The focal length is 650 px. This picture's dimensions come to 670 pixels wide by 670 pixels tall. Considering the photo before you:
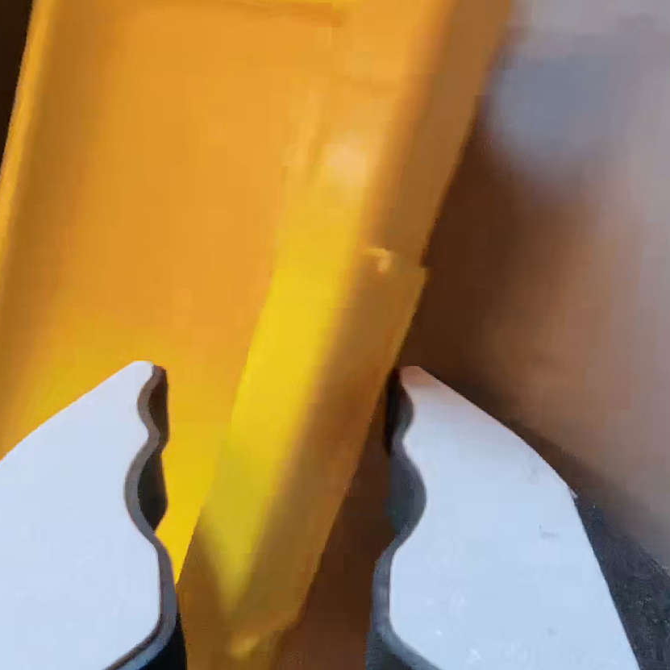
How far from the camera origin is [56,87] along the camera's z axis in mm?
206

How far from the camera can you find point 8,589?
0.071 metres

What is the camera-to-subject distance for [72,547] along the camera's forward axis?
7.7 cm

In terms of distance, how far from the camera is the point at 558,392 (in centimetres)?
14.1

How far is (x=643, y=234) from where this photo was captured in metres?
0.137

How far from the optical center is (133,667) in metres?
0.063

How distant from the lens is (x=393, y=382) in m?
0.122

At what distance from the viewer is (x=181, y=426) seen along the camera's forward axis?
7.08 inches
